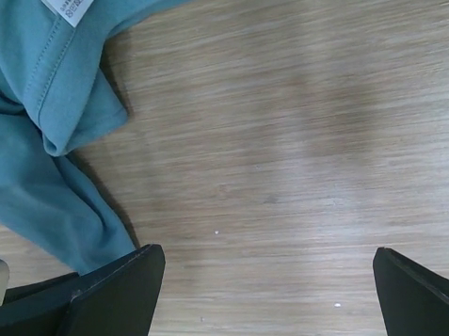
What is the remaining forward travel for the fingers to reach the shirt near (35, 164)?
I'd say 0.092 m.
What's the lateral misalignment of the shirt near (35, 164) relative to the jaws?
Approximately 0.151 m to the left.
